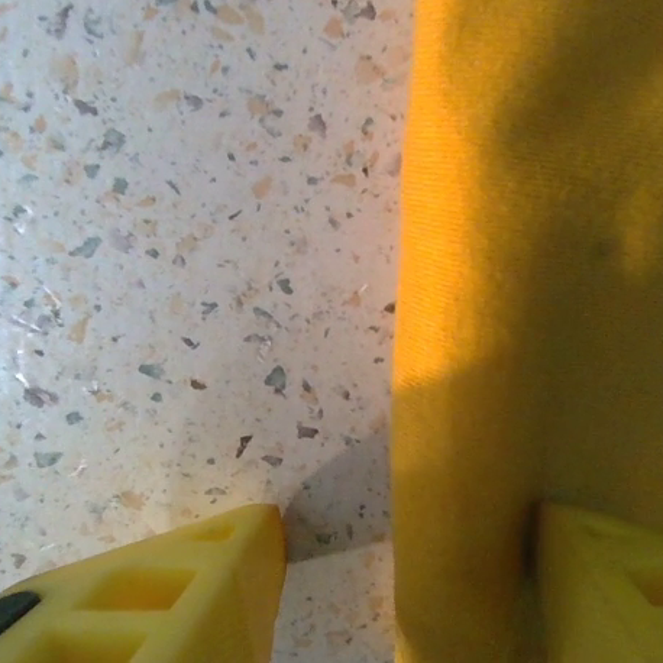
[request] where's the t-shirt at pixel 627,258 from the tool tip, lateral vertical and depth
(in inches) Positive means right and down and forward.
[reply] +1.2, -1.8, +0.3
